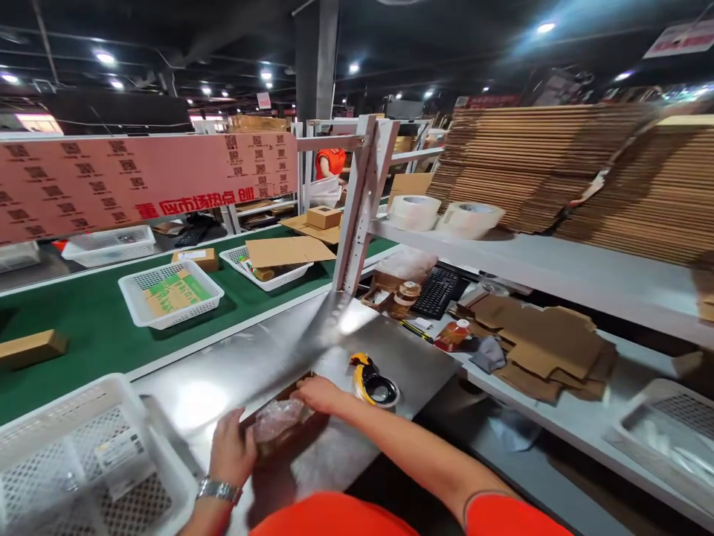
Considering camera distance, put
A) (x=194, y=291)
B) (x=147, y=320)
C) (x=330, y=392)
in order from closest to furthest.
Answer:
(x=330, y=392)
(x=147, y=320)
(x=194, y=291)

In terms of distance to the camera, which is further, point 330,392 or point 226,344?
point 226,344

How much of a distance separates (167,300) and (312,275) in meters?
0.688

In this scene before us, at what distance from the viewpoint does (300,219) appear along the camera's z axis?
165.8cm

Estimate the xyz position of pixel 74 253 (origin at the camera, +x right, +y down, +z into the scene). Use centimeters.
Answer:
(-151.7, -10.5, 94.3)

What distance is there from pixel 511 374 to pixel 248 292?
1.061 meters

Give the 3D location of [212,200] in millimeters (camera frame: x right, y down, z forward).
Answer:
(-276, -172, 398)

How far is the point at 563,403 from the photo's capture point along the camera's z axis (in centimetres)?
92.2

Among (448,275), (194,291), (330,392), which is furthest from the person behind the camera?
(448,275)

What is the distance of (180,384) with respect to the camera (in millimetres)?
638

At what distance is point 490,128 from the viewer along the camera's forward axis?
66.1 cm

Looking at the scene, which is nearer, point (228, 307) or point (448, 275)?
point (228, 307)

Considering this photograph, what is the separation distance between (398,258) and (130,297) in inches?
46.38

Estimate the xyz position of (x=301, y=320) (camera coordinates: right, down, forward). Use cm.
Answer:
(-22.6, 28.3, 92.8)

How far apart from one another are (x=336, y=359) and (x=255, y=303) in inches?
18.81

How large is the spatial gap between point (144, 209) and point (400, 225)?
2.113 feet

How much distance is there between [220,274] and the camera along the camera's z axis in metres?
1.151

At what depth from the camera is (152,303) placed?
0.827 m

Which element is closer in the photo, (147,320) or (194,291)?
(147,320)

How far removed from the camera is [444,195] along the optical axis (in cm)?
82.1

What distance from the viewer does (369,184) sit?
0.711m

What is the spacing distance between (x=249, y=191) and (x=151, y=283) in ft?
3.094

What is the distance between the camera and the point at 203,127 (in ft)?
3.267
